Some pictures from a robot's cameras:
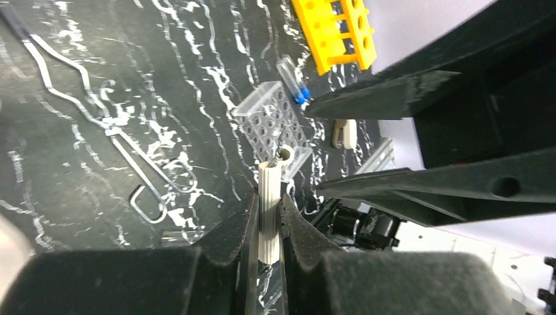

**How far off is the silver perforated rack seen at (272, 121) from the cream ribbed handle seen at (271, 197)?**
0.316 metres

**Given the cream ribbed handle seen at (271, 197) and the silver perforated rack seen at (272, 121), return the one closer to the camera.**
the cream ribbed handle

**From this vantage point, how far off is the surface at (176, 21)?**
0.316 metres

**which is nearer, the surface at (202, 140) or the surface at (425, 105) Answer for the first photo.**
the surface at (425, 105)

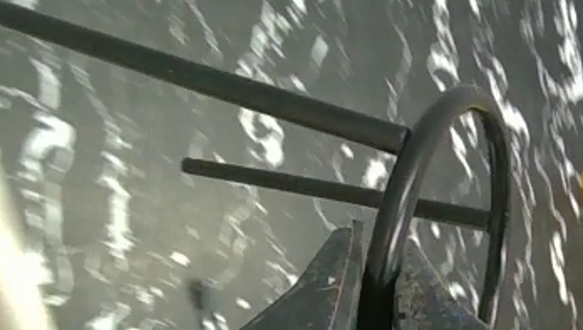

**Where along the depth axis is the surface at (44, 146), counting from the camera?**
0.428 metres

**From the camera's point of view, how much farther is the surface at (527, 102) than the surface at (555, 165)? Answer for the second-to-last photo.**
0.024 metres

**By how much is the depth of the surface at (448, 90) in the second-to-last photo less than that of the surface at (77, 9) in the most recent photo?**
0.296 metres

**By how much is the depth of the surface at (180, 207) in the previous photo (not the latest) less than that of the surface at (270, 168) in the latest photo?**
0.129 metres

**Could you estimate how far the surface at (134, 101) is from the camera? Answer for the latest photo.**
0.452 metres

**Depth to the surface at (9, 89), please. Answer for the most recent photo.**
0.424 metres

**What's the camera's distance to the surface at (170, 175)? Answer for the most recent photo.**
0.453 metres

